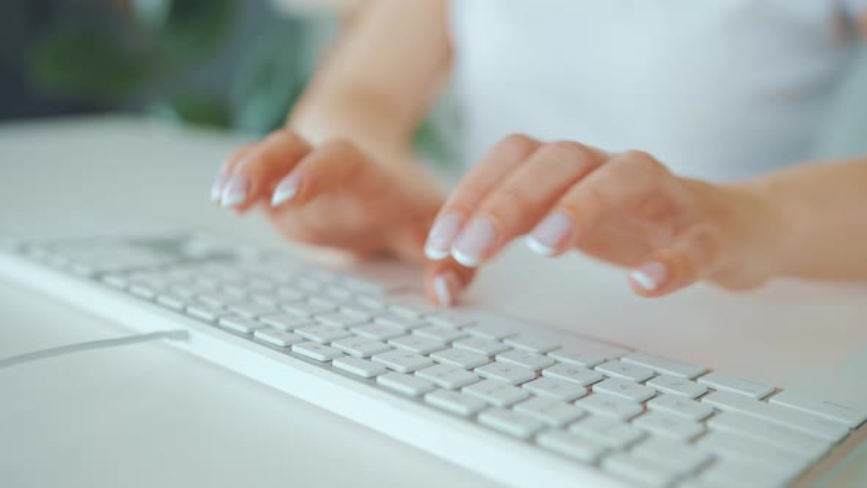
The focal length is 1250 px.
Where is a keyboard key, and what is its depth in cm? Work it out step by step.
Location: (776, 415)
Opposite edges: (701, 397), (847, 434)
Size in the image = √((847 − 701)² + (434 − 397)²) = 151 px
Physical size ≈ 3.0 cm
Distance from the camera = focal length × physical size / size in the image = 1250 × 3.0 / 151 = 24.8 cm
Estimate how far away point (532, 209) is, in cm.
29.8
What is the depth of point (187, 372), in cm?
28.8
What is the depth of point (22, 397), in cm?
27.5
